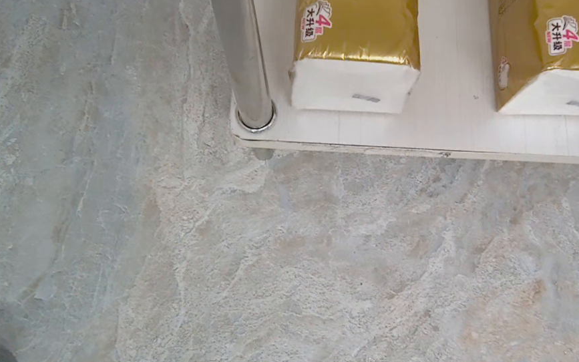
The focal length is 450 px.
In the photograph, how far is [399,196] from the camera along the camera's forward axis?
1.266ft

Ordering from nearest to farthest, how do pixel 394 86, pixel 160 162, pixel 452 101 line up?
pixel 394 86 < pixel 452 101 < pixel 160 162

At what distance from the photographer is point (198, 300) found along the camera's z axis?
0.376 m

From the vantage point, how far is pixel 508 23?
0.314 meters

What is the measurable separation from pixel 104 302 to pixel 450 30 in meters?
0.342

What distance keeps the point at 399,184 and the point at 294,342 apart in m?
0.152

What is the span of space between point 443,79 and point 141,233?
0.888 feet

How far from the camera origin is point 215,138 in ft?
1.330

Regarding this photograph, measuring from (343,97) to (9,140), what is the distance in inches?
11.31

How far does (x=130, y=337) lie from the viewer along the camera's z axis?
1.219 feet

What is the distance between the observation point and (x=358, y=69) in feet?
0.914

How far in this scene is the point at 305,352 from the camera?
36.1cm

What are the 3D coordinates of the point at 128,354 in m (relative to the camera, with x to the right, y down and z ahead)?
(-0.121, 0.125, 0.369)

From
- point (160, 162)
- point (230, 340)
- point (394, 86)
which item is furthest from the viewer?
point (160, 162)

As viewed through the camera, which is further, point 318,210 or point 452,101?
point 318,210

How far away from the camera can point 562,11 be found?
10.59 inches

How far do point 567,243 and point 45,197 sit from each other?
0.447 meters

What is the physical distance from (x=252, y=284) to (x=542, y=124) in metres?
0.262

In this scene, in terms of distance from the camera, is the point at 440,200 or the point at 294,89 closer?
the point at 294,89

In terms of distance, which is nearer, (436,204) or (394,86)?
(394,86)

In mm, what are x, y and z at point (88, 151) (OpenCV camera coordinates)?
(-165, -23, 408)

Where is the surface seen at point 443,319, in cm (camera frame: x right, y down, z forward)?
(13.0, 10.9, 36.0)

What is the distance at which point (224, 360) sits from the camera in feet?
1.193
